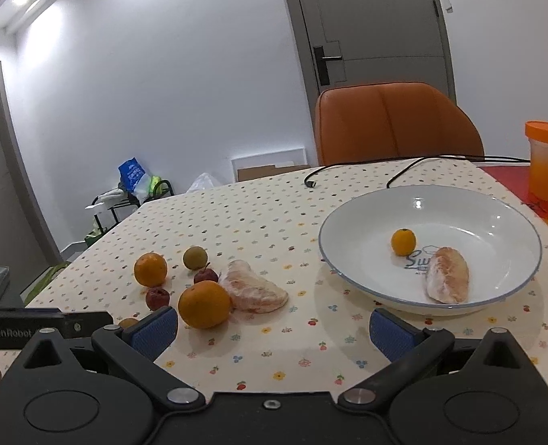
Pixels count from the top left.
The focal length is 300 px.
[request] Where along the depth axis is the spot at pixel x=469, y=148, counting from the camera?
[reply] 64.5 centimeters
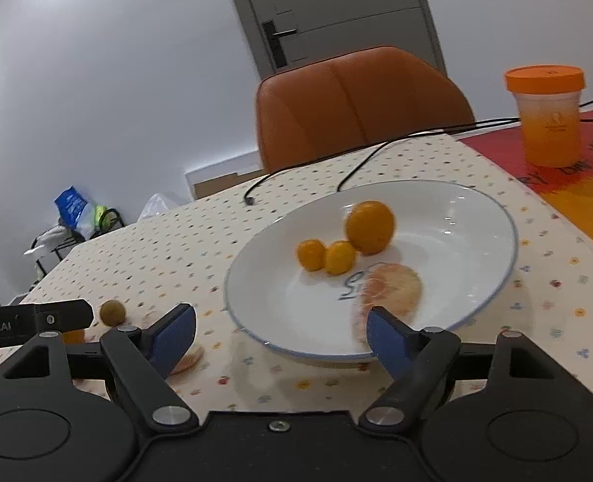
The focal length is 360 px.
[request] Where along the depth axis is the spot at pixel x=442, y=17, counting from the camera?
[reply] 132.5 centimeters
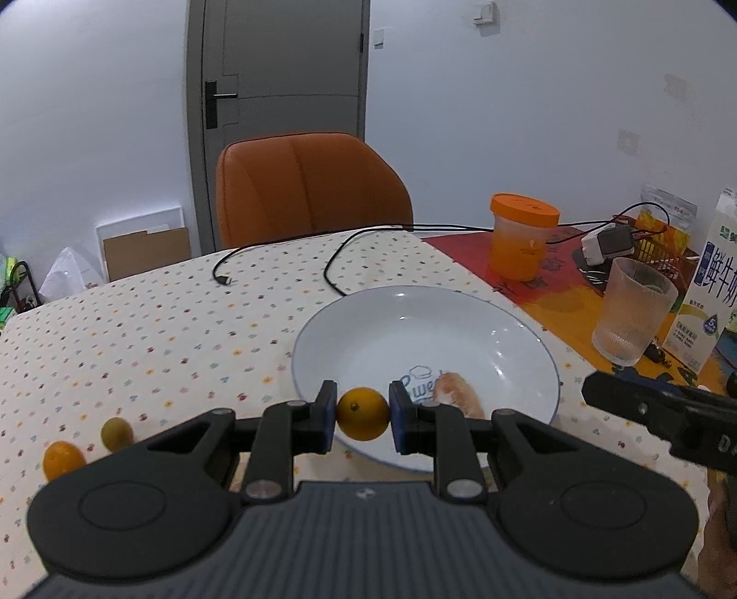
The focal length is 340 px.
[request] Where along the depth axis is the spot at pixel x=361, y=513, counting from the camera?
[reply] 5.3 centimeters
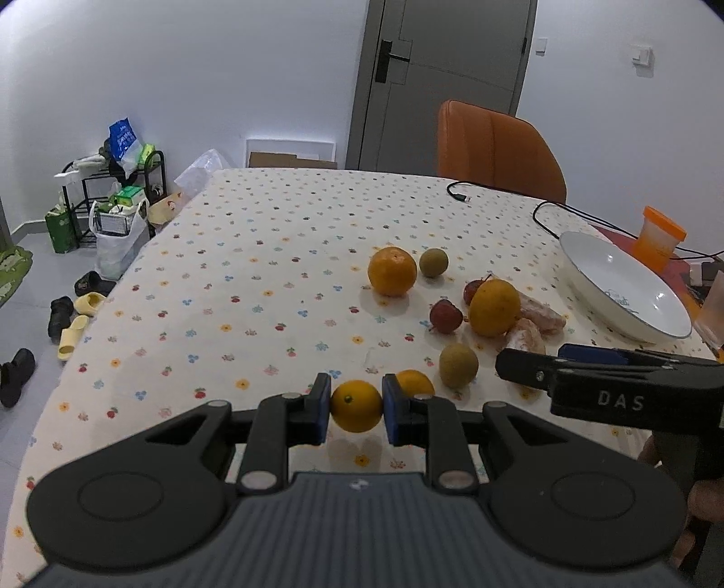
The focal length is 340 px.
[request] Where along the depth axis is the spot at pixel x=620, y=432, counting from the camera?
[reply] 17.4 centimeters
